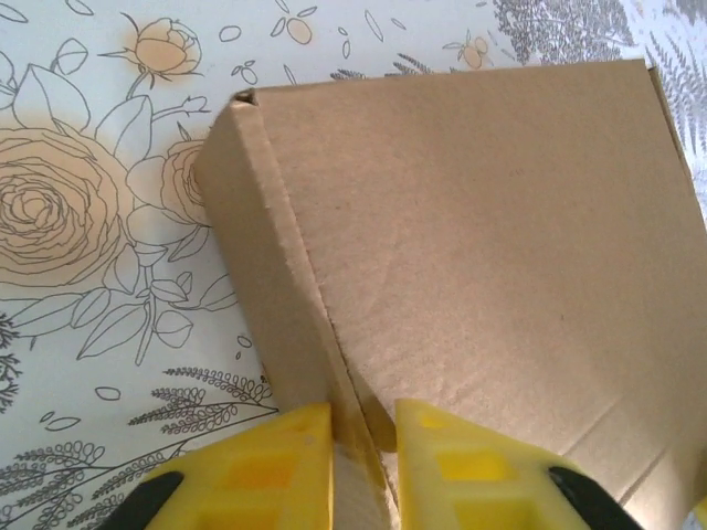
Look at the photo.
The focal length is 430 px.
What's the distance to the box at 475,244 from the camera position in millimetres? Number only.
126
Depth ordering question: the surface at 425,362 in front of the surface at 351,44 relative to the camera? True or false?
true
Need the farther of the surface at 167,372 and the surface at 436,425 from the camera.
surface at 167,372
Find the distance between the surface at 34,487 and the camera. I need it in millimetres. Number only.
91
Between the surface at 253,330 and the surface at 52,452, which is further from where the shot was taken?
surface at 253,330
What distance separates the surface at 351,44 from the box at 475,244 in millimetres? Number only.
90
